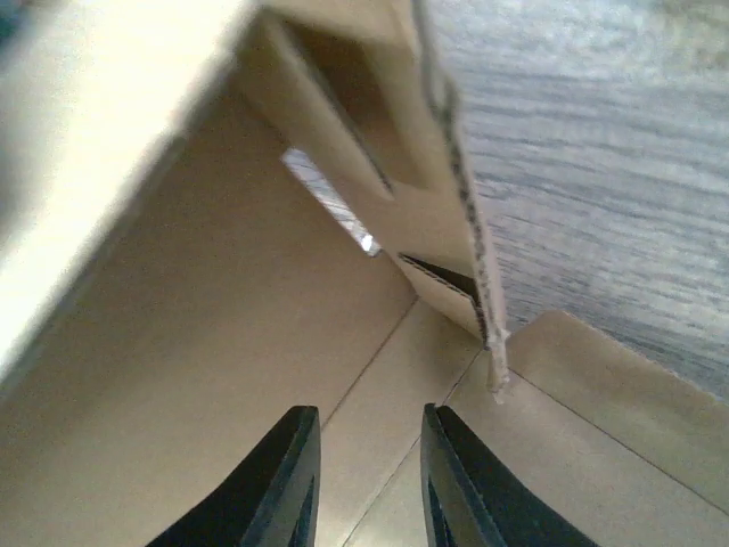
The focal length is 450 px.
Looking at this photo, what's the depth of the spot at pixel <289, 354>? 124 millimeters
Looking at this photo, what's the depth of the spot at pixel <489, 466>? 67 millimeters
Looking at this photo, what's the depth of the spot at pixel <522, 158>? 168 millimeters
